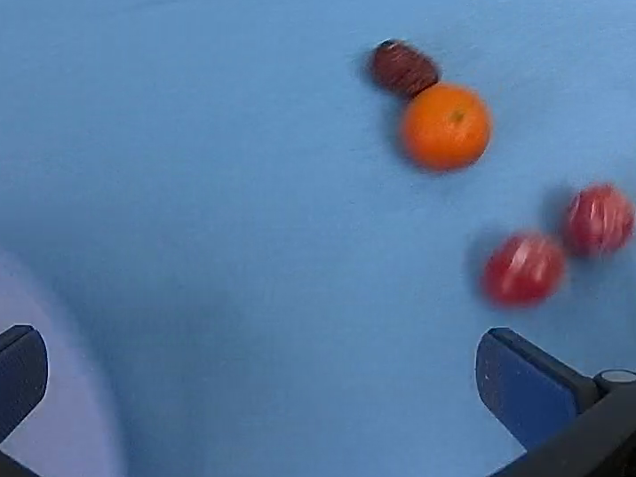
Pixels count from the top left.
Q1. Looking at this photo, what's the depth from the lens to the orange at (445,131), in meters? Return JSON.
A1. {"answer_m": 0.269}

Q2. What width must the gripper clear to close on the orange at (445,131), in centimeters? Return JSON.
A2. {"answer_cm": 3.9}

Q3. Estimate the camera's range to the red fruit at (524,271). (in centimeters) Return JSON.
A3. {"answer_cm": 24.9}

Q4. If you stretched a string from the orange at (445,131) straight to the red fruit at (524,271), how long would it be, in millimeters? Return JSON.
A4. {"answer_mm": 67}

